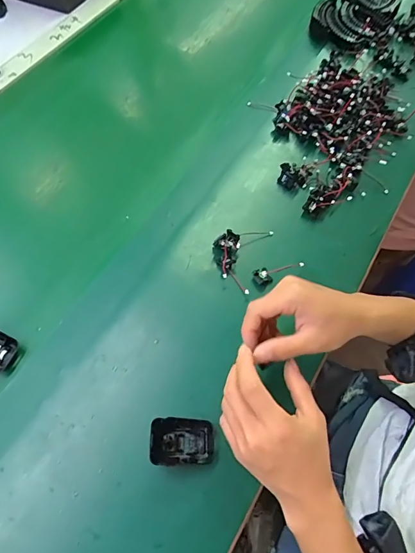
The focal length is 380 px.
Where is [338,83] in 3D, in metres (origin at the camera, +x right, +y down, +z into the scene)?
(0.204, -0.301, 0.602)

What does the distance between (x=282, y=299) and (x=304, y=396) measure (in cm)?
9.2

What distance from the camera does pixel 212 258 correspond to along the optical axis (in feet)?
1.701

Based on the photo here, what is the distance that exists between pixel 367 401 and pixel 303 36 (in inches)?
26.87

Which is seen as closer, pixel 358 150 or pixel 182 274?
pixel 182 274

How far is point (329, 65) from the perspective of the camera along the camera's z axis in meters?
0.605

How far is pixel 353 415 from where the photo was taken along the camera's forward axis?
0.535 m

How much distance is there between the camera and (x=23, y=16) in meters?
0.823

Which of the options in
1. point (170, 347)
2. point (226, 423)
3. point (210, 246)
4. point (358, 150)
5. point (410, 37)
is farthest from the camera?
point (410, 37)

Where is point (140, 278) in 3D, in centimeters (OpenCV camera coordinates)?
(-8.7, 0.3, 50.1)

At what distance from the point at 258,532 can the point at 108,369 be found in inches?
11.33

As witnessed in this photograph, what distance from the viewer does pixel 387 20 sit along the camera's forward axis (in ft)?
2.429

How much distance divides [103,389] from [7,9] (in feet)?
2.888

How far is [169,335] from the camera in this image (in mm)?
475

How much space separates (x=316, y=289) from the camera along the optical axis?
374 mm

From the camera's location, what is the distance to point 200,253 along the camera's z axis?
0.525 m

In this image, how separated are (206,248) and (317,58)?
0.455 m

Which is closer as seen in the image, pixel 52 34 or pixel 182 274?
pixel 182 274

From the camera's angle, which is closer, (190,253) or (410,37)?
(190,253)

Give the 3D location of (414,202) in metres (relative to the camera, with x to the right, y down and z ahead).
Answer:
(0.378, -0.136, 0.706)

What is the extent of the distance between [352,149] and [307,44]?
1.005 feet

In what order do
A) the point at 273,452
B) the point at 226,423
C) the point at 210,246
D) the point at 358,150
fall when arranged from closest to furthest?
1. the point at 273,452
2. the point at 226,423
3. the point at 210,246
4. the point at 358,150

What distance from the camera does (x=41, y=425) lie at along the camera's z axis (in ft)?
1.386
